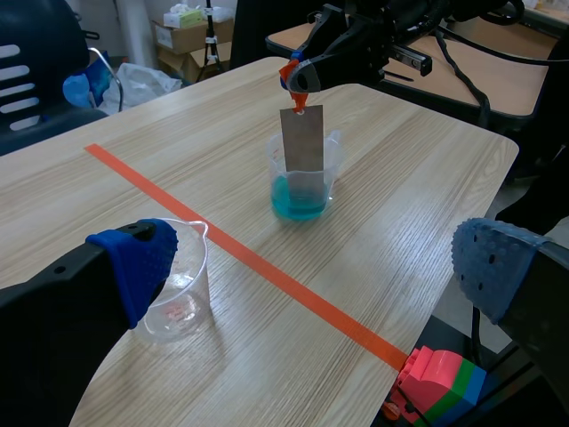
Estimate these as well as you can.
distance the surface at (212, 19) to the surface at (370, 24) (metres) = 2.00
distance the surface at (28, 90) to the surface at (136, 116) (metres) = 0.63
distance the surface at (43, 220) to the surface at (35, 244) (metres) = 0.04
closest to lens, the surface at (370, 24) or the surface at (28, 90) = surface at (370, 24)
depth to the surface at (136, 116) (metres) = 0.56
lens-to-surface at (30, 214) distance (metres) = 0.40
the surface at (43, 220) or the surface at (212, 19) farther away = surface at (212, 19)
